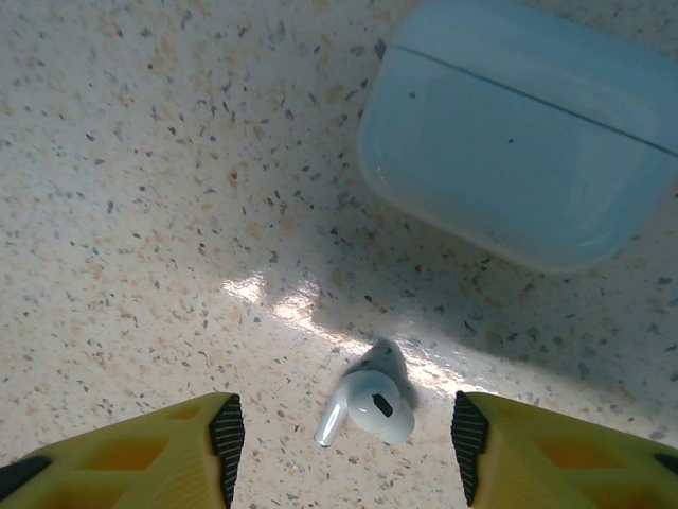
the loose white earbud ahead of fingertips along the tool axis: 0.4 in
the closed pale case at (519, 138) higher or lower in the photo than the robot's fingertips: higher
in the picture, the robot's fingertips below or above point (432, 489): above
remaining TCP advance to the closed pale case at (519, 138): 0.3 in
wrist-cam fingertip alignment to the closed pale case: 1.2 in to the right, 2.3 in up
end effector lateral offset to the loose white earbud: 0.2 in to the right
